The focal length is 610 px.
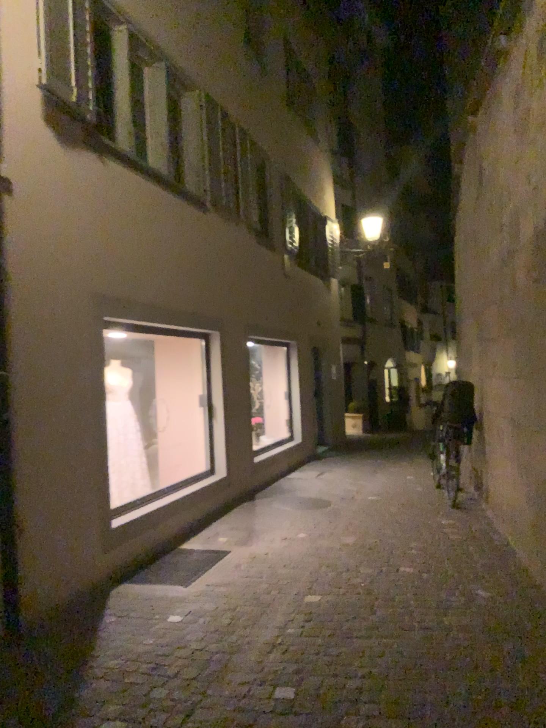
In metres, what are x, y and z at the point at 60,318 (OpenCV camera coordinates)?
(-1.53, -0.27, 4.40)

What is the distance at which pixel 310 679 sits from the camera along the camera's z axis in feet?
9.89

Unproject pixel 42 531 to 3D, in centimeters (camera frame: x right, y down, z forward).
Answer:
(-153, 117, 407)

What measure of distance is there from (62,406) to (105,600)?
1.37 m

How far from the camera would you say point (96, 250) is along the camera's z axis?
4.83 metres

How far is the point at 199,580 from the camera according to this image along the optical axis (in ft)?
14.8

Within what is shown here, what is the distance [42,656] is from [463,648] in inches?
89.9

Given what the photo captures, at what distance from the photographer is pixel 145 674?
3180mm

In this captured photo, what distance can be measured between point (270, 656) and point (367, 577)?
1268 mm

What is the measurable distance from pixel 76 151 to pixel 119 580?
10.8 feet

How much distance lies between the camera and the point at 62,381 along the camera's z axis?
14.4ft

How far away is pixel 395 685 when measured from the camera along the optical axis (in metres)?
2.88

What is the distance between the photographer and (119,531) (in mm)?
4949

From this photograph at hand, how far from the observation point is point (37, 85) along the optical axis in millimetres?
4168

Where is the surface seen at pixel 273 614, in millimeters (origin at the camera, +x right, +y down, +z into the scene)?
(8, 1622, 3834)

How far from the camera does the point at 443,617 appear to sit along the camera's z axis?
356 centimetres
